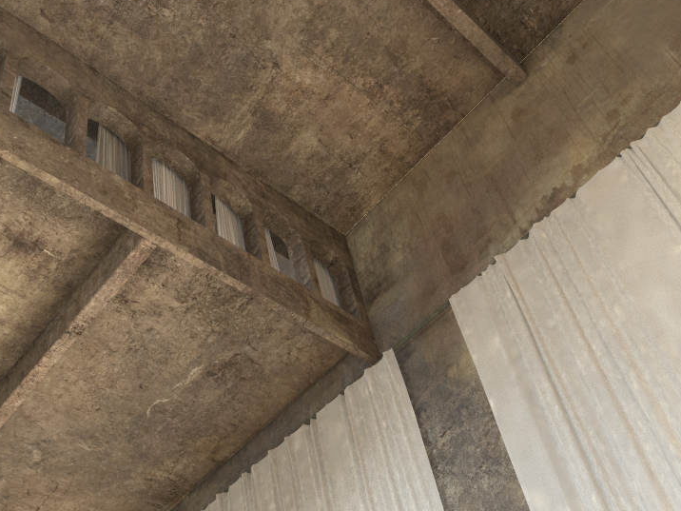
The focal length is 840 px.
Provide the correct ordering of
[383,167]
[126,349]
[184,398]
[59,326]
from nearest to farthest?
[59,326], [126,349], [184,398], [383,167]

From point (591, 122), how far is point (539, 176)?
2.68 ft

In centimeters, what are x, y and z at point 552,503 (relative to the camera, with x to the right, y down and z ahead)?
(204, 237, 783)

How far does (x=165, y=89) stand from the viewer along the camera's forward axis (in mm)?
11178

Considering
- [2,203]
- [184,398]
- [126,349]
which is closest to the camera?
[2,203]

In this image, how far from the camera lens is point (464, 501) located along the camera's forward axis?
28.9 feet

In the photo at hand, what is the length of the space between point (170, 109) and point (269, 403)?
4.24 meters

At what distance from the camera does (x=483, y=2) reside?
11275 mm

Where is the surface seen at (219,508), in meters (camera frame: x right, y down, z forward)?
(-1.77, 3.67, 11.77)

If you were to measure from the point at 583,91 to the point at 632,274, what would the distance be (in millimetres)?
3008

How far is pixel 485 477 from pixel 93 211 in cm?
523

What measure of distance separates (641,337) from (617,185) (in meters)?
1.91

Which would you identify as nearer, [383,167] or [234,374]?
[234,374]

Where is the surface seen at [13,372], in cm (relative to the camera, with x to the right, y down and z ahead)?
(-421, 148, 1052)

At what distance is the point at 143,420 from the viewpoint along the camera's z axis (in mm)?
11710

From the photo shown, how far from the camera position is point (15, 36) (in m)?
9.93

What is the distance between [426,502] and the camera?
8.96m

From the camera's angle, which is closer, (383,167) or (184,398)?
(184,398)

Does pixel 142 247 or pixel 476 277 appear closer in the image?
pixel 142 247

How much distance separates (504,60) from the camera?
11.4 metres

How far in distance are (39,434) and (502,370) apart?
6.64 metres

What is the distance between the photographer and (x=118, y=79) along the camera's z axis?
36.0ft

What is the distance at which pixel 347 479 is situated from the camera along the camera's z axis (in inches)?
398
